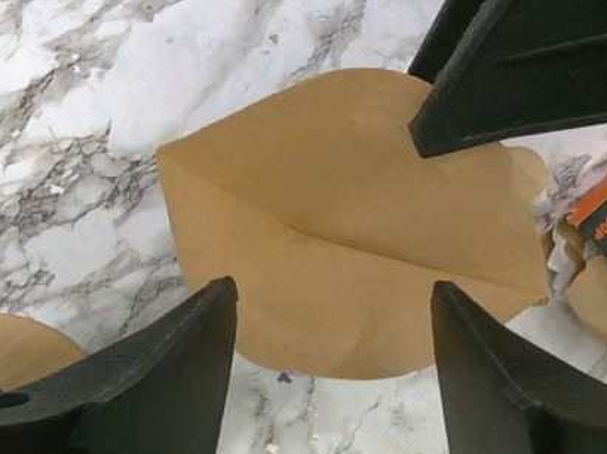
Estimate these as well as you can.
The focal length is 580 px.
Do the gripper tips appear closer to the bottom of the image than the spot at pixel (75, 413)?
no
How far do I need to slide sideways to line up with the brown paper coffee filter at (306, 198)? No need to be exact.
left 1cm
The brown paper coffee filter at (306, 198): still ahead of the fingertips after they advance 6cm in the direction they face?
no
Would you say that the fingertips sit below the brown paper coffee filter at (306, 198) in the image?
yes
